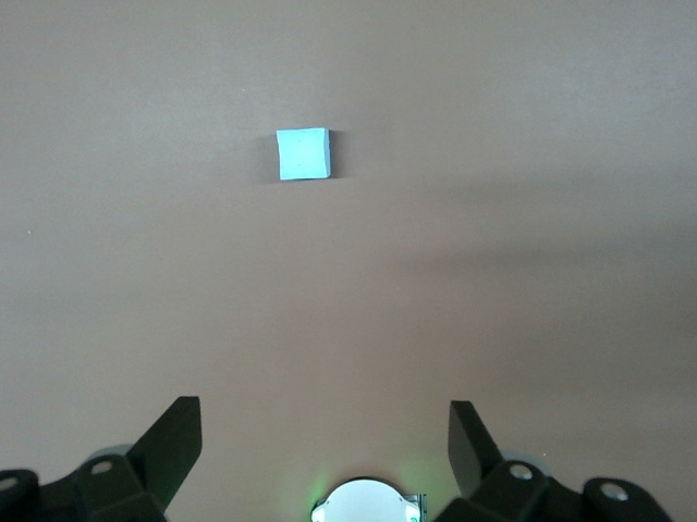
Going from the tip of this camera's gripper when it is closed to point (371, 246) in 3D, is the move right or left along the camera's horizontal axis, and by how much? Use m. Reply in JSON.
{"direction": "right", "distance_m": 0.039}

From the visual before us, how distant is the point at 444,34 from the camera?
532 millimetres

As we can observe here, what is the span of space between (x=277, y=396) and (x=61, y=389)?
35.4cm

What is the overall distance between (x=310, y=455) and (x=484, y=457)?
2.154 feet

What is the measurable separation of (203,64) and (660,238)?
674 mm

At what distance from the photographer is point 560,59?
53.7 centimetres

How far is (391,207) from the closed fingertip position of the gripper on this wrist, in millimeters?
456

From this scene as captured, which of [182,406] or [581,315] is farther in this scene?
[581,315]

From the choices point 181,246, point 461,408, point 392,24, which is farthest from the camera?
point 181,246

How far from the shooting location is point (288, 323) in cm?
64.2

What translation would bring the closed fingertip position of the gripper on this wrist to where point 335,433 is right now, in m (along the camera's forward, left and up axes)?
(0.529, 0.016, -0.214)

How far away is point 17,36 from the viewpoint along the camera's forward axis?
54.3cm

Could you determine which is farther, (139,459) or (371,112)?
(371,112)

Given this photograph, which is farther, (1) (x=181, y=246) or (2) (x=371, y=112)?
(1) (x=181, y=246)

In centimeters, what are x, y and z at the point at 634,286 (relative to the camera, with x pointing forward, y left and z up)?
(61.5, -41.5, -3.1)

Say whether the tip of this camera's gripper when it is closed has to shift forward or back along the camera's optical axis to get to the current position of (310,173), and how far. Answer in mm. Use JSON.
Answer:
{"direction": "forward", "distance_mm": 363}

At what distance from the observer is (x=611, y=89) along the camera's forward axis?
1.788 ft

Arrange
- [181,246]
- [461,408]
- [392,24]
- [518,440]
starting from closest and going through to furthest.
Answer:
[461,408], [392,24], [181,246], [518,440]

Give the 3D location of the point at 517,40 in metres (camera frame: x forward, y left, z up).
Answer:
(0.532, -0.211, 0.287)

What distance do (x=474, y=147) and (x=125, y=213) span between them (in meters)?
0.498

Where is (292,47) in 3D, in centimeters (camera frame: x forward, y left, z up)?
(54.0, 7.7, 28.2)

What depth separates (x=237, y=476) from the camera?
0.721 m

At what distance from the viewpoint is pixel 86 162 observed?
0.584 metres

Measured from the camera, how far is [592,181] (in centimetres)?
57.6

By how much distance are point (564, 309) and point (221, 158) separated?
1.781 ft

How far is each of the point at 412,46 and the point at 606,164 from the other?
1.006 feet

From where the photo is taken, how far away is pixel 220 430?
0.696 meters
